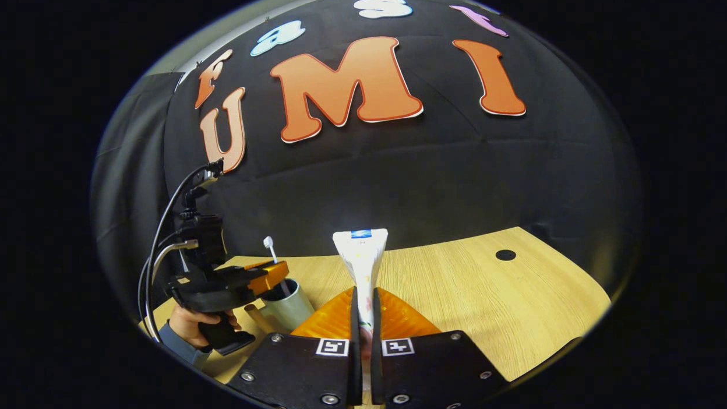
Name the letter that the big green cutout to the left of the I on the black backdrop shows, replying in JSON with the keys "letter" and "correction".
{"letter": "M", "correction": "The big cutout to the left of the I is orange, not green."}
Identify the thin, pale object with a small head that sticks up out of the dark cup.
It looks like a toothbrush.
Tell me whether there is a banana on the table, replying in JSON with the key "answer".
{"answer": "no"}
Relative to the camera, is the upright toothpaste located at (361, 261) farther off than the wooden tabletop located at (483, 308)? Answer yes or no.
No
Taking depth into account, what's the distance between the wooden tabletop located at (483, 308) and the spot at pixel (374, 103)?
498 millimetres
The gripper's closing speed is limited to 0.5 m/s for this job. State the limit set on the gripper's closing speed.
The gripper's closing speed is limited to 0.5 m/s.
